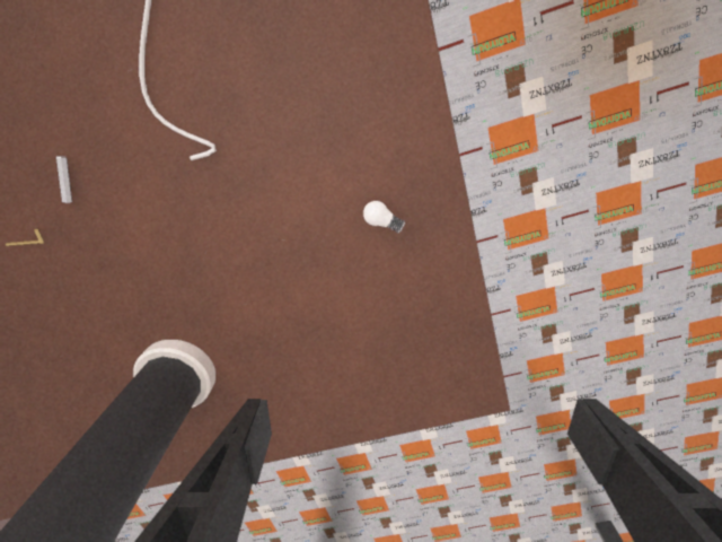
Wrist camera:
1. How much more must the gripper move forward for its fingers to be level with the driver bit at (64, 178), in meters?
Approximately 0.270 m.
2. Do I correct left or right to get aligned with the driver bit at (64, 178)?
Left.
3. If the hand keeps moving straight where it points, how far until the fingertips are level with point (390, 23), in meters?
Approximately 0.275 m.
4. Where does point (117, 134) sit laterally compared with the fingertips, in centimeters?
24.9 cm to the left.
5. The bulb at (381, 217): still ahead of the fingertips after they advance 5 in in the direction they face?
Yes.
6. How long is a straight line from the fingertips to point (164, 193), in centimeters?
Approximately 35.1 cm.
